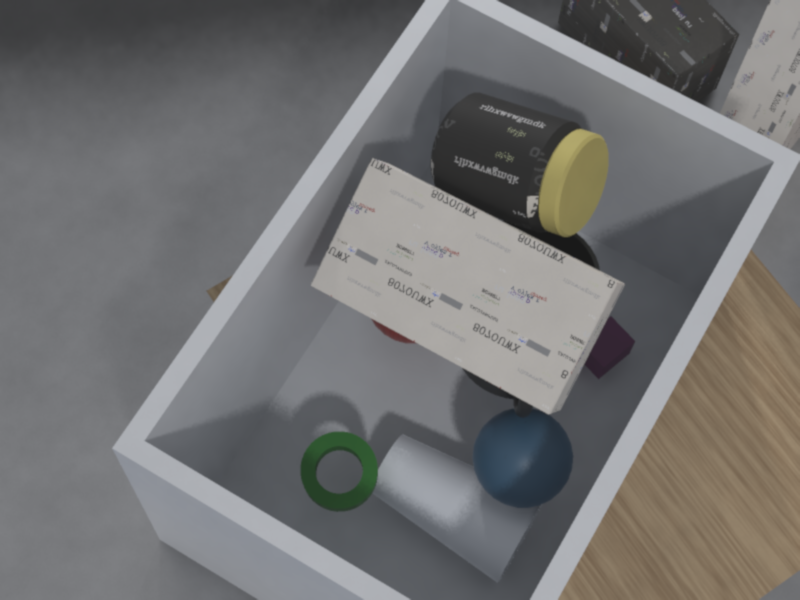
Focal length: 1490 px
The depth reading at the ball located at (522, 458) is 95.7 cm.
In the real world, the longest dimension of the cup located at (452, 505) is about 10.9 cm.
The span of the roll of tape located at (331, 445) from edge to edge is 5.2 cm.
